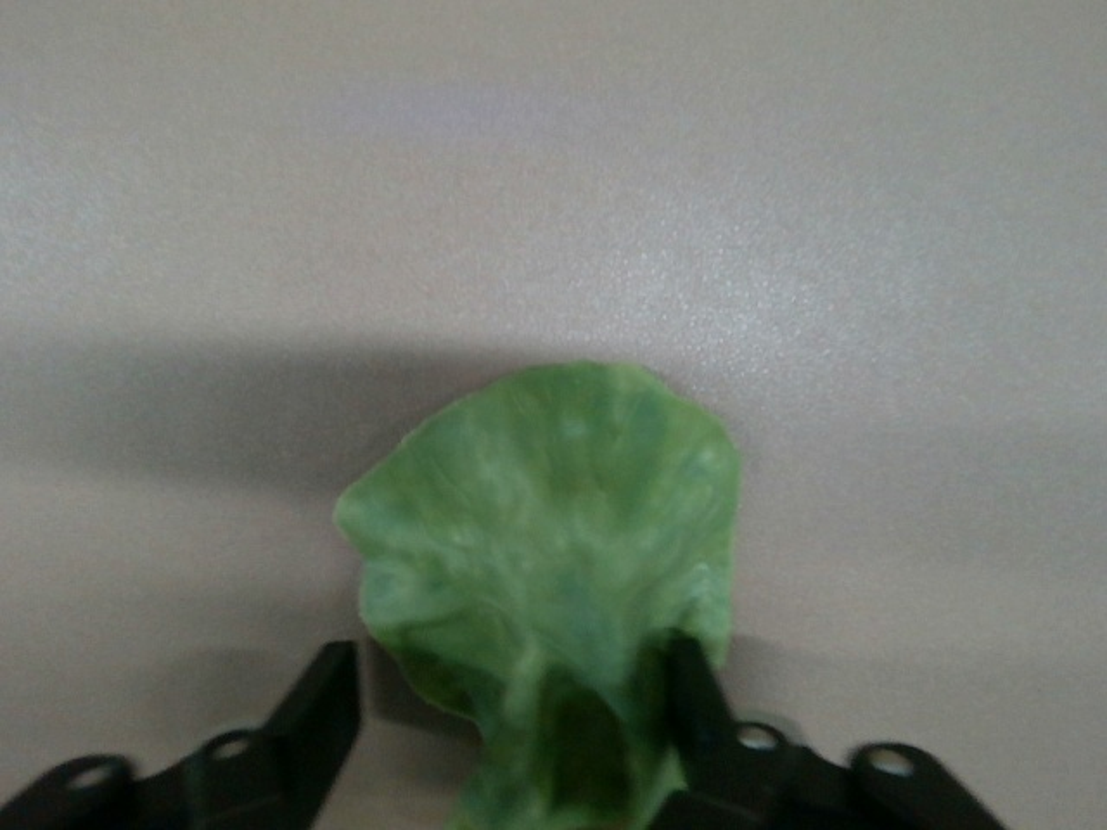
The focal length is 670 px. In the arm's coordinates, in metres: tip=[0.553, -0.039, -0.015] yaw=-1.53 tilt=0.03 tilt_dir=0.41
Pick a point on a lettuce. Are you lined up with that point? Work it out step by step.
Lettuce: at (543, 531)
Going straight down, the gripper lands at: (513, 661)
Offset right in the picture ≈ 0.009 m
Offset up in the picture ≈ 0.040 m
Picture right, in the arm's axes = (cos(yaw), sin(yaw)) = (cos(-1.53), sin(-1.53)) = (0.041, -0.999)
Picture up, in the arm's axes = (-sin(yaw), cos(yaw)) = (0.999, 0.041)
Move = offset right × picture right + offset up × picture up = 0.009 × (0.041, -0.999) + 0.040 × (0.999, 0.041) = (0.040, -0.007) m
New position = tip + move = (0.553, -0.039) + (0.040, -0.007) = (0.593, -0.046) m
Length of the move = √(0.040² + (-0.007)²) = 0.041 m
Lined up (within 0.02 m)? 0.041 ≥ 0.02, so no
